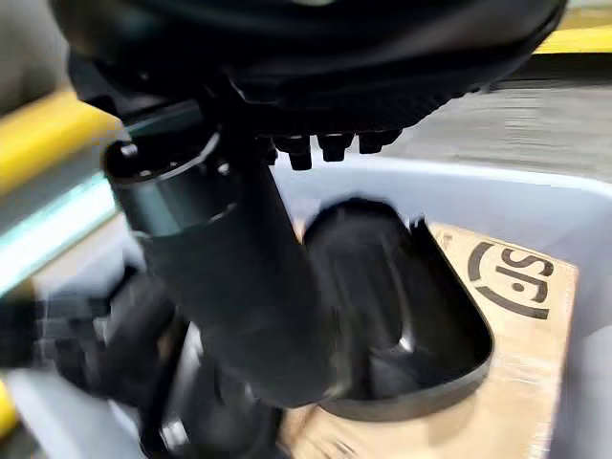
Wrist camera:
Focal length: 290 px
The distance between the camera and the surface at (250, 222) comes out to 2.5 in.
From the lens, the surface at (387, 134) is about 3.8 in away.
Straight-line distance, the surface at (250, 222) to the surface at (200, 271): 0.6 in.
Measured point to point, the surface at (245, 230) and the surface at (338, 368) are 2.5 in apart.
